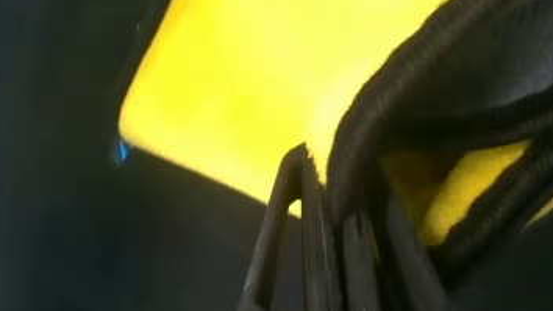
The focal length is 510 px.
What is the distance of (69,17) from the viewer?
31.6cm

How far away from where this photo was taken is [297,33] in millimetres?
234

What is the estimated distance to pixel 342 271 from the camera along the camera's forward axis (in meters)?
0.095

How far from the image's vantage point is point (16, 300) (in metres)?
0.326

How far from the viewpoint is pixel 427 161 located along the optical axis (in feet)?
0.414

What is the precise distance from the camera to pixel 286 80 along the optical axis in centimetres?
23.5

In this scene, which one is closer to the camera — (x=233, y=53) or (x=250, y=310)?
(x=250, y=310)

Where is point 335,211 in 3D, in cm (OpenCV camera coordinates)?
(1.3, 1.2, 10.8)

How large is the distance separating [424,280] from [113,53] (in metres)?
0.253

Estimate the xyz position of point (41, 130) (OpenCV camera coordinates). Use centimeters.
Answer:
(-14.8, -1.5, 32.3)

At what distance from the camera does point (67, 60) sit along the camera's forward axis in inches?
12.41

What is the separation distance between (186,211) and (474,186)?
17.8cm

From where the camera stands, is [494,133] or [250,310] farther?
[494,133]

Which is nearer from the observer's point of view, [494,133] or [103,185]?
[494,133]

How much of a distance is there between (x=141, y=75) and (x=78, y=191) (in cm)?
8.6

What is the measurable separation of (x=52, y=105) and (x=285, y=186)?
248 millimetres

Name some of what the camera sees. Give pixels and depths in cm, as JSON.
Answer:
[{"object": "yellow cloth", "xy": [258, 36], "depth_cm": 24.5}]

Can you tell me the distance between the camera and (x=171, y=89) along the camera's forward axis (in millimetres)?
262
